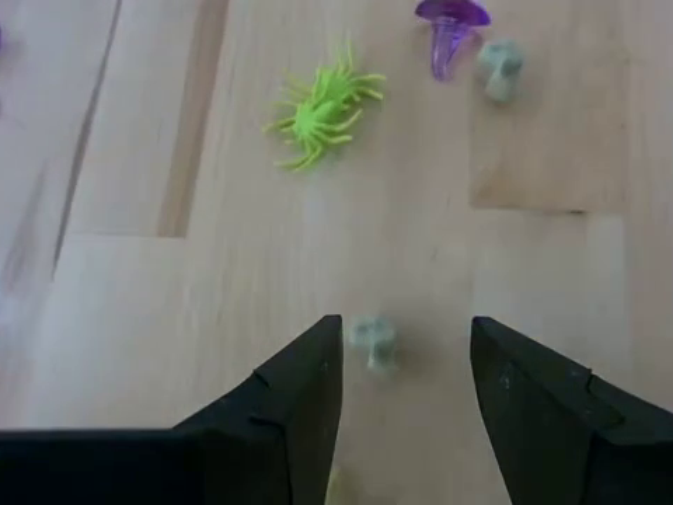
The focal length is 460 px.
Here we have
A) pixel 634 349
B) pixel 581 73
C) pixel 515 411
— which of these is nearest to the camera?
pixel 515 411

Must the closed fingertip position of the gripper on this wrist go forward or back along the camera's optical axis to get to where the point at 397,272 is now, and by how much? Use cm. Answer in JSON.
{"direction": "forward", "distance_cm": 2.3}

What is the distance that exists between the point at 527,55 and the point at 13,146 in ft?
0.590

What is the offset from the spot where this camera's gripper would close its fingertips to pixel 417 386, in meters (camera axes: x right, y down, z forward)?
(0.004, 0.016, 0.014)

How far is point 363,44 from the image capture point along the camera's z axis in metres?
0.153

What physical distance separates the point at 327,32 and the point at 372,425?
0.128 metres

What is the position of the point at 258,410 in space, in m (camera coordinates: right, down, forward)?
(-0.011, 0.022, 0.063)

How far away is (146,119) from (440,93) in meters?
0.101

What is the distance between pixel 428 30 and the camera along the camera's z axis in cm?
15.1

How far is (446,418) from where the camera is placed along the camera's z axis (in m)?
0.118

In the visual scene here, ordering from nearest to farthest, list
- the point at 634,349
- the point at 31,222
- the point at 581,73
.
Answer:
the point at 634,349
the point at 581,73
the point at 31,222

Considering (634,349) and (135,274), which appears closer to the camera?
(634,349)

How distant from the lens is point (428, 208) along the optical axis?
5.29 inches

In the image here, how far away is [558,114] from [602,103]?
14mm

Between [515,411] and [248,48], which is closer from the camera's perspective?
[515,411]

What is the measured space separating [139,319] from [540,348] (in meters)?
0.115

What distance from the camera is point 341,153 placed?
0.144 m

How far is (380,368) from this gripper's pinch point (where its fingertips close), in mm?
21

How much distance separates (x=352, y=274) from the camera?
0.438 ft

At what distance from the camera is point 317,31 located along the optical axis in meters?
0.158

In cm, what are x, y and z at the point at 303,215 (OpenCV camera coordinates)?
(-1.0, -1.1, 14.1)

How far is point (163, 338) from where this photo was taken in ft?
0.457

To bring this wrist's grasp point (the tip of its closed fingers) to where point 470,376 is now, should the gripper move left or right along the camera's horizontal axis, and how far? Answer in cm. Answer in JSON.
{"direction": "right", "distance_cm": 1.9}

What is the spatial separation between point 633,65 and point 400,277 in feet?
0.322

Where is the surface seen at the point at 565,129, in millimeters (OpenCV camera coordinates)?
(69, -37, 133)

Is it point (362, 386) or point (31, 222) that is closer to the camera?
point (362, 386)

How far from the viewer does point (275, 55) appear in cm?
15.9
